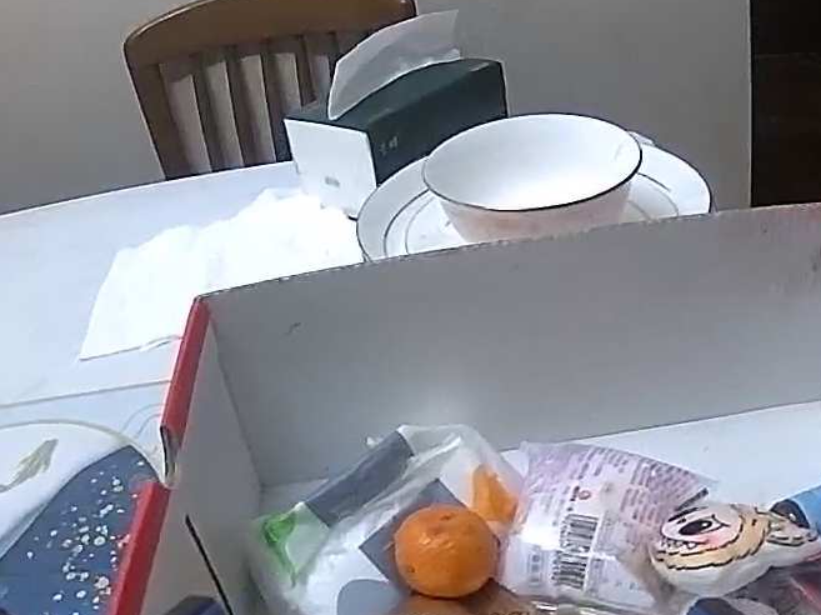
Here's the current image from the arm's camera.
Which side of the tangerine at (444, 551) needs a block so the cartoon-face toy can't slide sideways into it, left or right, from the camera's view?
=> Right.
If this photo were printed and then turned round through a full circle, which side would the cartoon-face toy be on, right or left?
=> Right.
